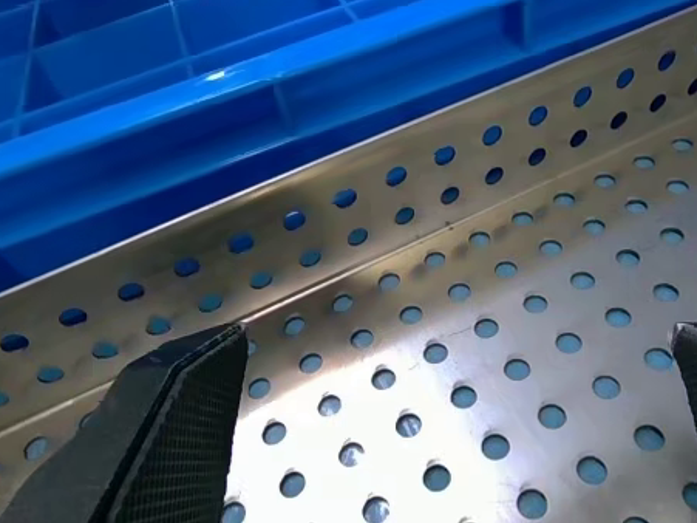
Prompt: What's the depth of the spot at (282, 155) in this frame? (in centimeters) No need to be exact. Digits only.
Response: 17

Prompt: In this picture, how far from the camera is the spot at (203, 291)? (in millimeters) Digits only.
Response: 168

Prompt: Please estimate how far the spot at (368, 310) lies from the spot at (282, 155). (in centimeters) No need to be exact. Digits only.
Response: 5

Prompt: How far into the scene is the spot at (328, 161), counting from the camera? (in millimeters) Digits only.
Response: 158

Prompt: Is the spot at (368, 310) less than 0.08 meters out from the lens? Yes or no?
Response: no

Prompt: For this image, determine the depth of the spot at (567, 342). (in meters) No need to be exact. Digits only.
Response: 0.15

